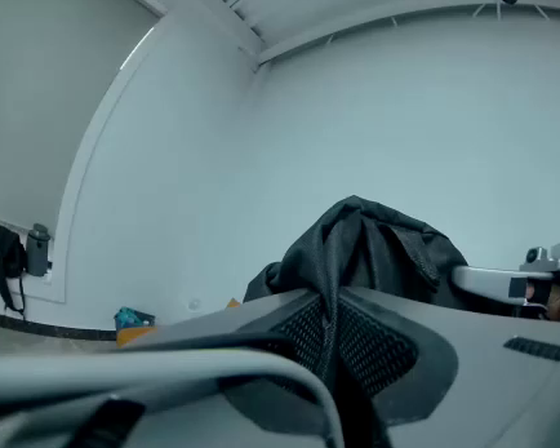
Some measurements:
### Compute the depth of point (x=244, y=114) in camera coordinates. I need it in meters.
It's roughly 1.492 meters from the lens.

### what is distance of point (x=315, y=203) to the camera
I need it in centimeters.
Point (x=315, y=203) sits about 98.3 centimeters away.

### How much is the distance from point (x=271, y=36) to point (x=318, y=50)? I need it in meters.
That's roughly 0.437 meters.

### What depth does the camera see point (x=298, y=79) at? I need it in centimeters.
Looks like 123.8 centimeters.

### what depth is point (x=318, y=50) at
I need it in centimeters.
Estimated at 117.5 centimeters.

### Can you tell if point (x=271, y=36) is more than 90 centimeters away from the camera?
yep

